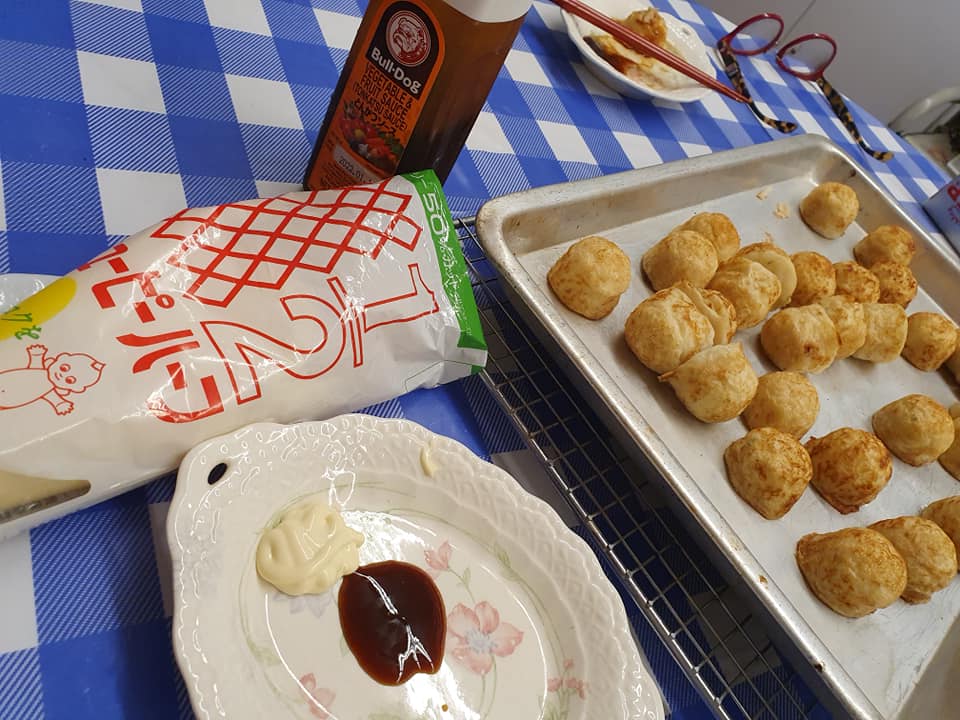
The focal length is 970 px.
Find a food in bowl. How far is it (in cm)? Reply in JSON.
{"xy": [636, 58], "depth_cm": 64.8}
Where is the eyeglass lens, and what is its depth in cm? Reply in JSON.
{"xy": [808, 56], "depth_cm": 81.6}
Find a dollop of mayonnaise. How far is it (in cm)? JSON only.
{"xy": [308, 549], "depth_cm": 34.4}
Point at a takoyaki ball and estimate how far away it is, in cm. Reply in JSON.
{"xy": [852, 570], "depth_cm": 43.0}
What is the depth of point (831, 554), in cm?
43.8
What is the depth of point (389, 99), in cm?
40.2
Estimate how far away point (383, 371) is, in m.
0.387
